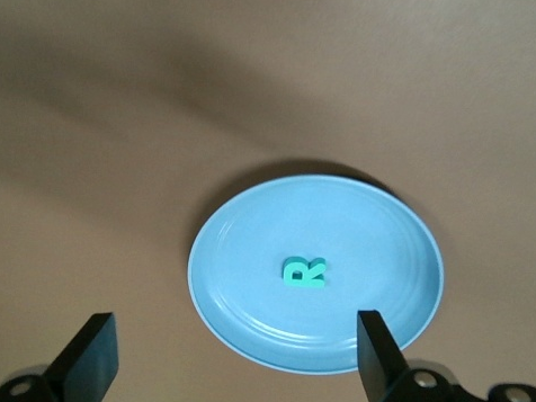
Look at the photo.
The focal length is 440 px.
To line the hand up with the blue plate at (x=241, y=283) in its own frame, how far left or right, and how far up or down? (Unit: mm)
left by 8 millimeters; down by 66 millimeters
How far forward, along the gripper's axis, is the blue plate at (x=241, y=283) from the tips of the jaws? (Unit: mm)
196 millimeters
